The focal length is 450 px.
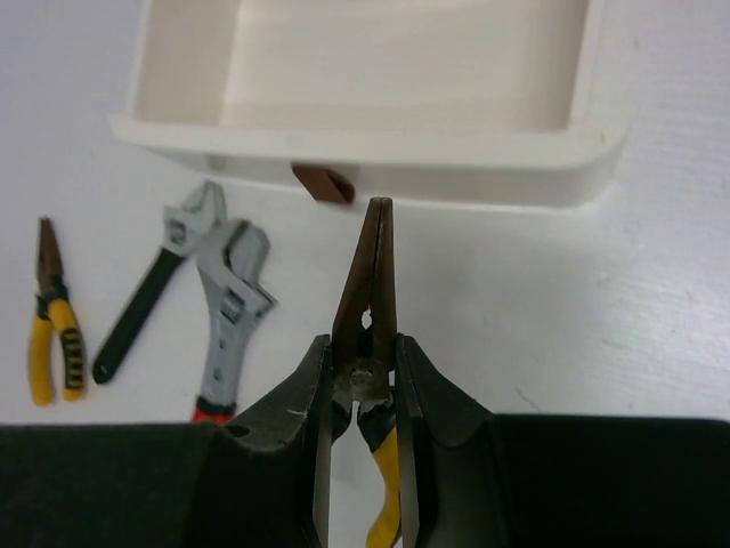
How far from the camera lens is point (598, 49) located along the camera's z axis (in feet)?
0.741

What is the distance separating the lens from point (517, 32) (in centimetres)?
24.3

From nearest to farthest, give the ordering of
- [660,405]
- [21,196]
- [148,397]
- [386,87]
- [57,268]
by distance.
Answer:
1. [660,405]
2. [386,87]
3. [148,397]
4. [57,268]
5. [21,196]

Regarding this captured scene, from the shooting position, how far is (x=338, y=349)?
15.0 cm

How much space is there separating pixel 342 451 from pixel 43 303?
29.4 centimetres

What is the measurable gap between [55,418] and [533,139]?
43.4 cm

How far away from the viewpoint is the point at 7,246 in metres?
0.427

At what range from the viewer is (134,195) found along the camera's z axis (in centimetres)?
36.0

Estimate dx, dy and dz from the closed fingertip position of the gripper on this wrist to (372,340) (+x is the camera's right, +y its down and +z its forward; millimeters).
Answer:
(3, -2, 2)

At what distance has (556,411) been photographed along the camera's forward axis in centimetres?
22.4

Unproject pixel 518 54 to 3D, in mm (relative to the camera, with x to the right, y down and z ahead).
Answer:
(81, -121, 242)

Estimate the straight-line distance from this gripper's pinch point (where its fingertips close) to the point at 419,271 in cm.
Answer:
11.7

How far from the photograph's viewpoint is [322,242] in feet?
0.937

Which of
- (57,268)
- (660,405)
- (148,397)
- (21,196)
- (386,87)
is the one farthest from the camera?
(21,196)

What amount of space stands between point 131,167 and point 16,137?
171 millimetres

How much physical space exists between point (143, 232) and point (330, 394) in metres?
0.291

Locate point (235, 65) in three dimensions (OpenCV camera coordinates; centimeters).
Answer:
(-9.8, -15.4, 32.4)

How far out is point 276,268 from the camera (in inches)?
11.76

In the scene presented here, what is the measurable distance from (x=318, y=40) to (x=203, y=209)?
0.456ft

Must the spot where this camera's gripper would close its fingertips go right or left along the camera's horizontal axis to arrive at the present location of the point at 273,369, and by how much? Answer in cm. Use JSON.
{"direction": "left", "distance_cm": 6.2}

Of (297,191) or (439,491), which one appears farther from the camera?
(297,191)

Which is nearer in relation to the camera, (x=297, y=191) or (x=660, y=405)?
(x=660, y=405)

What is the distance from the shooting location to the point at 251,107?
1.036 ft

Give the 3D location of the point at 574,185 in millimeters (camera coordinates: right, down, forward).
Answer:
(97, -43, 212)

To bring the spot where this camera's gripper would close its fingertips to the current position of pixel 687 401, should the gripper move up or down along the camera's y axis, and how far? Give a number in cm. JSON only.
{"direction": "down", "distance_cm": 3.3}

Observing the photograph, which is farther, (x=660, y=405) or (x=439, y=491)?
(x=660, y=405)

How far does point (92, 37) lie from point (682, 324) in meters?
0.494
